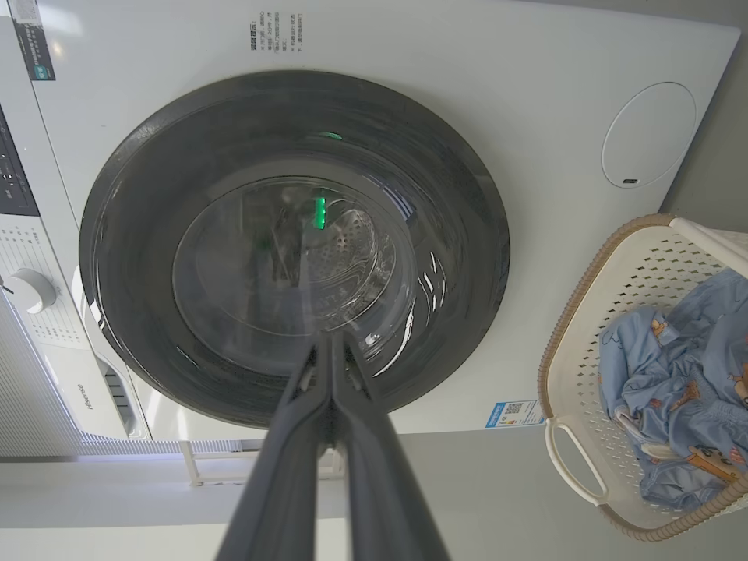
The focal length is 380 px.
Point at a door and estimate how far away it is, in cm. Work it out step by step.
Pixel: (147, 234)
Edge pixels: (83, 272), (506, 219)
Size in pixels = sqrt((506 - 83)**2 + (272 - 219)**2) = 426 px
Real size ~ 41.5 cm
Depth = focal length * real size / size in pixels = 380 * 41.5 / 426 = 37.0 cm
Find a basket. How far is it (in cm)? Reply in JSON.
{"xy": [601, 312], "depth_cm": 40.6}
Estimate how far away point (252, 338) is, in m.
0.510
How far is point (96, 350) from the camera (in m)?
0.495
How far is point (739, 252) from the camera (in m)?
0.244
